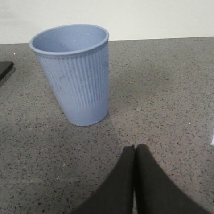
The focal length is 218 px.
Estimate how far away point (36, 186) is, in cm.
21.4
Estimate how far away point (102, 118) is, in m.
0.28
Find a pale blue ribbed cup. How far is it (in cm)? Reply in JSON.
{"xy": [75, 73], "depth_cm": 21.9}
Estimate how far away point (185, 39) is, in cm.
48.3
